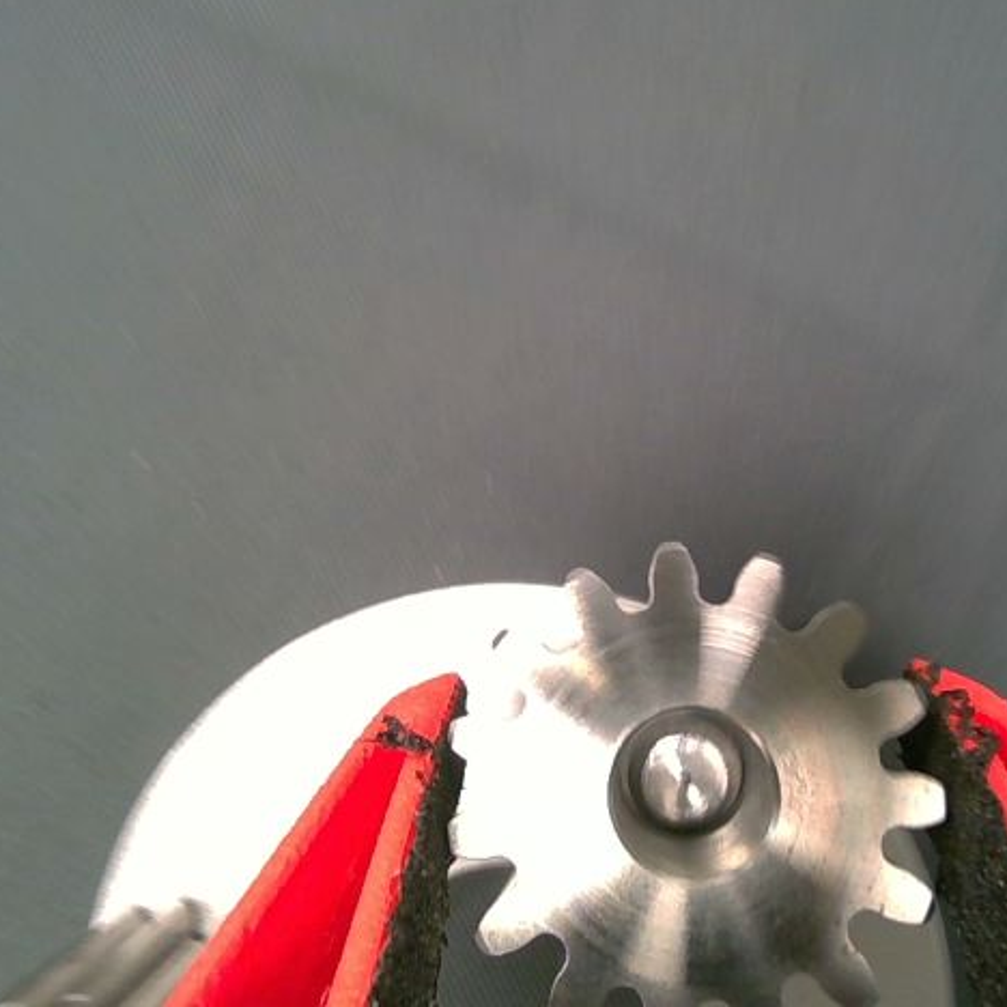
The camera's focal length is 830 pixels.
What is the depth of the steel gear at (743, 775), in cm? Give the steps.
Actual size ≈ 4.4 cm
Endpoints: (465, 775), (922, 775)
Size in the image = 922 − 465 = 457 px
Depth = focal length × actual size / size in the image = 830 × 4.4 / 457 = 8.0 cm
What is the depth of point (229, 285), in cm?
14.0
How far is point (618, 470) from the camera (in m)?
0.140
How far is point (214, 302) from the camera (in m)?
0.140
